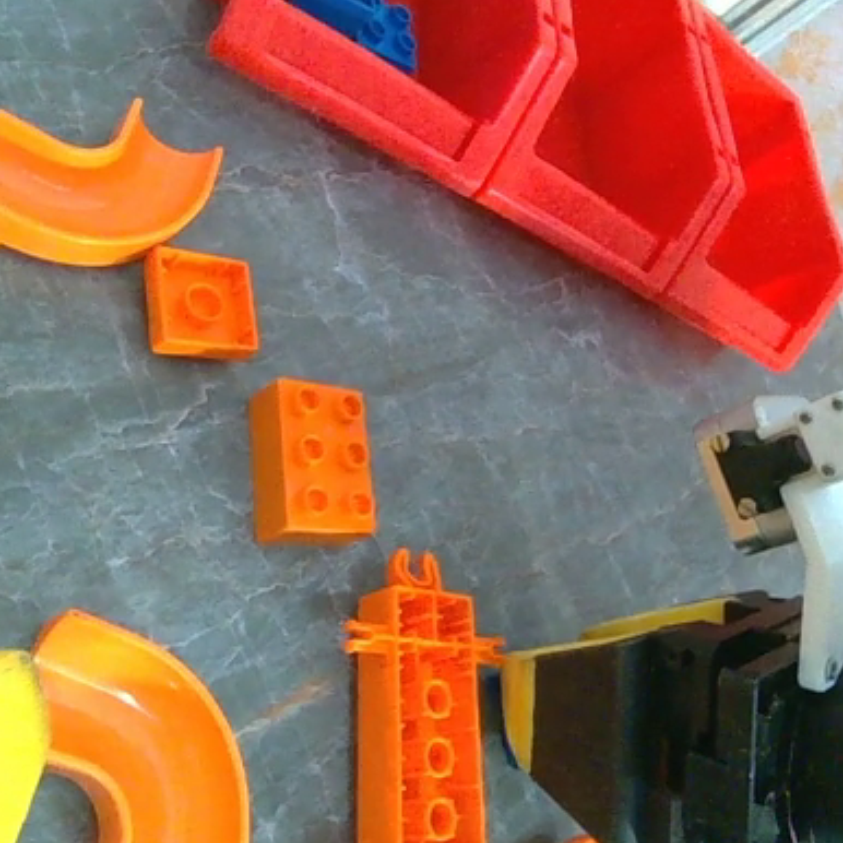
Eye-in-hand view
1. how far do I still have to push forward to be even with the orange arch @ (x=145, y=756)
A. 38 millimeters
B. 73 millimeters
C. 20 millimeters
B.
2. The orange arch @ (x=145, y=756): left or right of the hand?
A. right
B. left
B.
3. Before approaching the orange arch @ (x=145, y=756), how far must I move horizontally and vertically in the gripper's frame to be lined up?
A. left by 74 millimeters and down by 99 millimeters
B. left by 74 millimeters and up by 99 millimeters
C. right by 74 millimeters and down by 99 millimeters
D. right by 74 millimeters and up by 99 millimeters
A.
